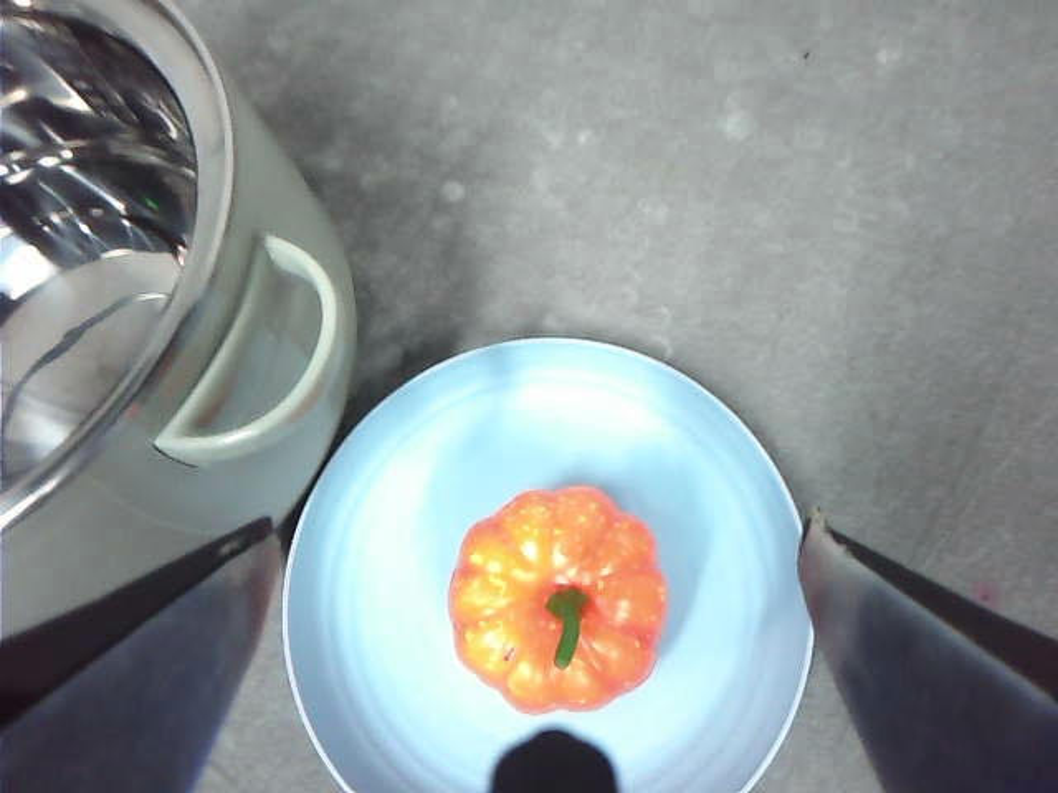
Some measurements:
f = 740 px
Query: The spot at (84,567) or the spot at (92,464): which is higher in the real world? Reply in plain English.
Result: The spot at (92,464) is higher.
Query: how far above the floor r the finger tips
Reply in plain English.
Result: I'd estimate 0.180 metres.
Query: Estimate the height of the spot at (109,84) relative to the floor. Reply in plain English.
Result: It's 0.100 metres up.
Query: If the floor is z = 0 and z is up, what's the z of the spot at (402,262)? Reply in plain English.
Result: Its height is 0.000 metres.
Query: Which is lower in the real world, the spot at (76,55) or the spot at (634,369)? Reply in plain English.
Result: The spot at (634,369) is lower.
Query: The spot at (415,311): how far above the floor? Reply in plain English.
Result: Its height is 0.000 metres.
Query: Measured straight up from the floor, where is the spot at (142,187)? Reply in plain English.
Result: It's 0.050 metres up.
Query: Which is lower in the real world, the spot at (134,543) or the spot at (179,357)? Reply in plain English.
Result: The spot at (134,543) is lower.
